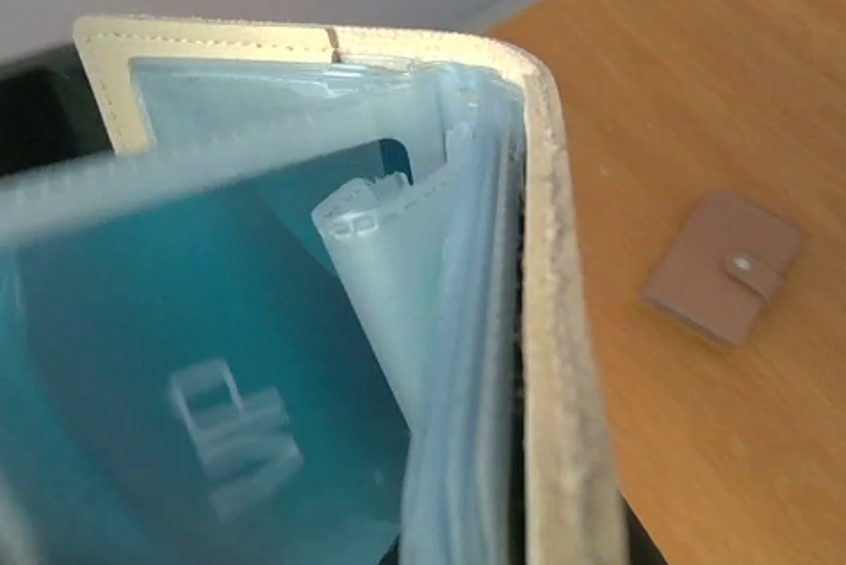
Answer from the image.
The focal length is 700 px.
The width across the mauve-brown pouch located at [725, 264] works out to 3.1 inches.
